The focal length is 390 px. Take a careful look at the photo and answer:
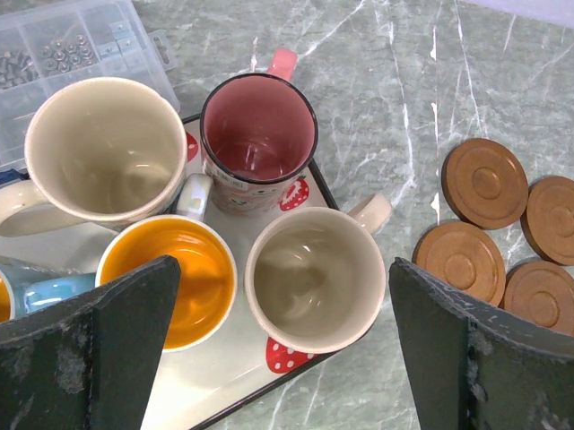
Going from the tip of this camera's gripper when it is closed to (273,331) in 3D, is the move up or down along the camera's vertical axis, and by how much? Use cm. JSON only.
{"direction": "down", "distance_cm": 5.3}

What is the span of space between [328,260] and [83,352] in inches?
10.33

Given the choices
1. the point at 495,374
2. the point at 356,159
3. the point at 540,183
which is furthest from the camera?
the point at 540,183

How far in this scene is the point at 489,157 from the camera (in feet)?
1.481

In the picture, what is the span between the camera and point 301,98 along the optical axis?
29.3 centimetres

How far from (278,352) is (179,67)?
30.8 centimetres

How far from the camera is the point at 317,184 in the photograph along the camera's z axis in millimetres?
402

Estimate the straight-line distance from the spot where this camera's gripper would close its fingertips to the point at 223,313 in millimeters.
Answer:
120

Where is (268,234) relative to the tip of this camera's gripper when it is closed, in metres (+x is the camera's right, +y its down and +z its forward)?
(-0.010, -0.006, 0.102)

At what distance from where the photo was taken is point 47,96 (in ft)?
1.120

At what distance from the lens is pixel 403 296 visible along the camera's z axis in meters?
0.129

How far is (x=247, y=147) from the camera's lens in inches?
15.62

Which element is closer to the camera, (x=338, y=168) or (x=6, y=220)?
(x=6, y=220)

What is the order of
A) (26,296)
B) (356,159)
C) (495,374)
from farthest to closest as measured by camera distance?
1. (356,159)
2. (26,296)
3. (495,374)

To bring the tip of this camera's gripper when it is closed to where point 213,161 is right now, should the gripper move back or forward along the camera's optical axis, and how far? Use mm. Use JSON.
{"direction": "forward", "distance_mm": 121}

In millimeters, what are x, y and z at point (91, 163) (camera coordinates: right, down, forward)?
(-152, -40, 305)

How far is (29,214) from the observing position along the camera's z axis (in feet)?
0.816

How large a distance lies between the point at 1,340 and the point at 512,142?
0.535 m

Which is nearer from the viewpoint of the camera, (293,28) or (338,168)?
(338,168)

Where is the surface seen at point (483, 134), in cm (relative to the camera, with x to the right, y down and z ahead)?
(24.2, -9.9, 46.8)

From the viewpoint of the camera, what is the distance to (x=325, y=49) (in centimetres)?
45.0

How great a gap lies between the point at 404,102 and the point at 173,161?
279 millimetres

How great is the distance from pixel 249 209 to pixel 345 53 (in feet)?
0.774

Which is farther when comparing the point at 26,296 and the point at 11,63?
the point at 11,63

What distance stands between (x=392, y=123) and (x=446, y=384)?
0.393 m

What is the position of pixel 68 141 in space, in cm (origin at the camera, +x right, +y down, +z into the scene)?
(-14.8, -5.0, 26.5)

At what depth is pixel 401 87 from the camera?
459 millimetres
